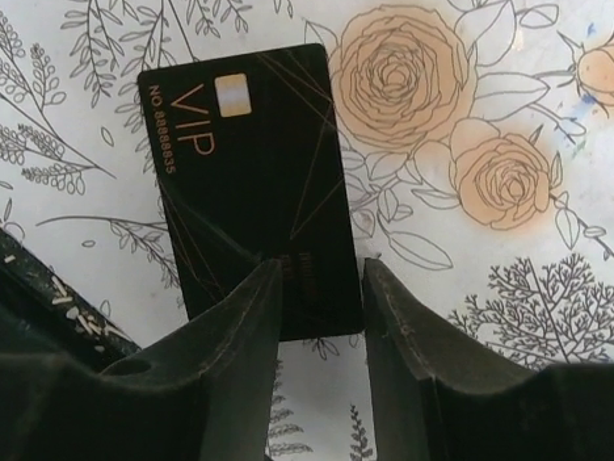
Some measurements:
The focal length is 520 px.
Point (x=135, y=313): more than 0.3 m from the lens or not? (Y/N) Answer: N
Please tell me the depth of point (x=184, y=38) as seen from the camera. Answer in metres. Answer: 0.140 m
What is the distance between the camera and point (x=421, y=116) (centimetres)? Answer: 13.9 cm
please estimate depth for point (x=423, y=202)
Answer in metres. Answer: 0.145 m
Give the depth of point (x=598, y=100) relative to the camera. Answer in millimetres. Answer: 133 mm
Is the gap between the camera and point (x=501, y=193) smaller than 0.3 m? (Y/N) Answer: Y
